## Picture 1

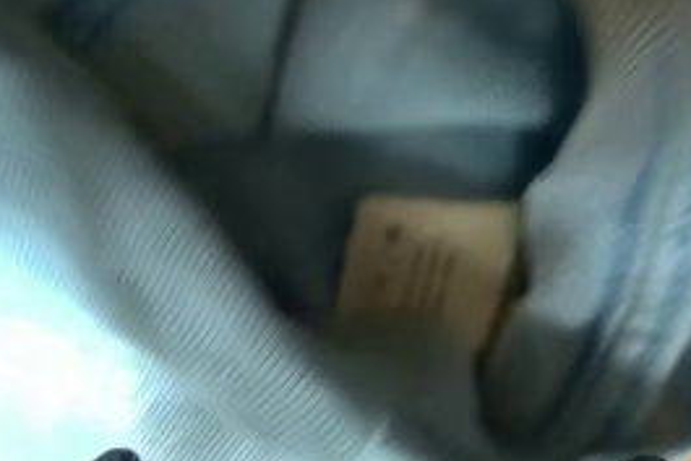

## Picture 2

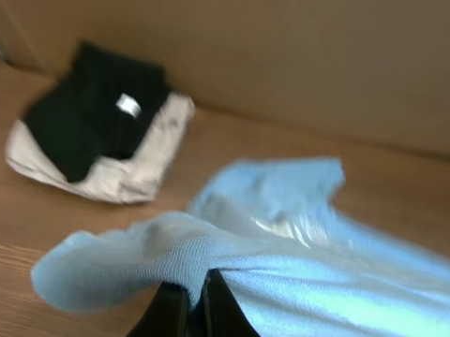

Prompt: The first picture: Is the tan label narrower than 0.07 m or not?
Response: yep

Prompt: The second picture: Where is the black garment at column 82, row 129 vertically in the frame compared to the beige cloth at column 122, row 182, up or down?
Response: up

